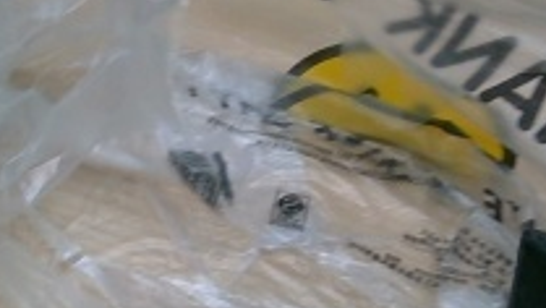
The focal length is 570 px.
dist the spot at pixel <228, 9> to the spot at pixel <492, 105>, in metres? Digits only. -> 0.14
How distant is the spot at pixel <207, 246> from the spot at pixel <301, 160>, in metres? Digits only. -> 0.07
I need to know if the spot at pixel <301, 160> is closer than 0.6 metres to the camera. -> yes
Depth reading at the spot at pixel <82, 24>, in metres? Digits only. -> 0.23
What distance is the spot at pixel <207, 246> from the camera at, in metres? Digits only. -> 0.22
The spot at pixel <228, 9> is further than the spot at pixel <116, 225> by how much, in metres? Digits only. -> 0.08
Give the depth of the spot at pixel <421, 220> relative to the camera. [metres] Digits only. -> 0.25
